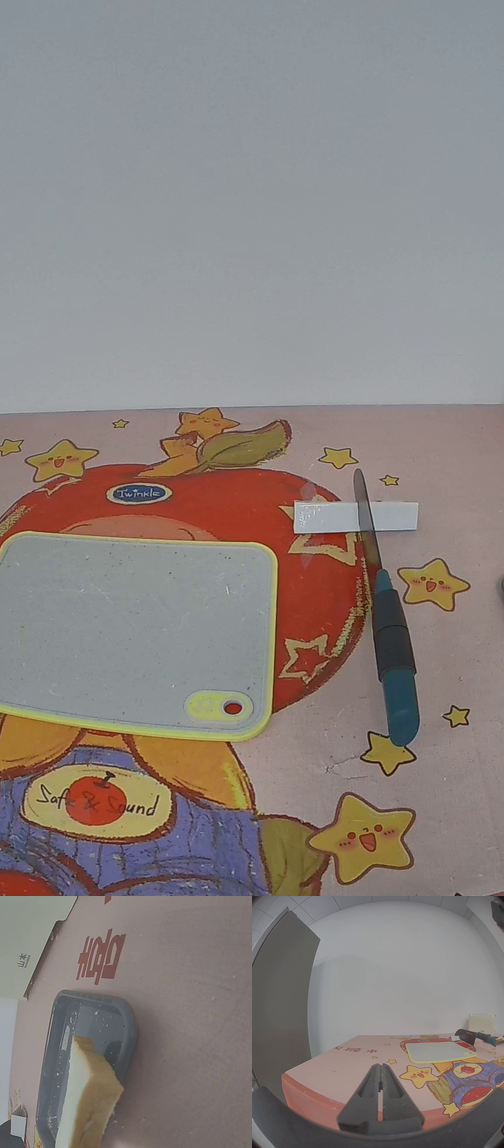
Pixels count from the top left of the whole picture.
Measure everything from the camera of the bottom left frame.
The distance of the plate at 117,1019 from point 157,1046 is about 3.1 cm.
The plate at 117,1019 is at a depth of 10.5 cm.
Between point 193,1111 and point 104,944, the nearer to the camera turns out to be point 193,1111.
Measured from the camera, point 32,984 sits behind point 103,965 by 15.3 cm.
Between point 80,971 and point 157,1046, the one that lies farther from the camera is point 80,971.
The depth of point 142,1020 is 9.4 cm.
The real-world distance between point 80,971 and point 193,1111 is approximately 13.5 cm.
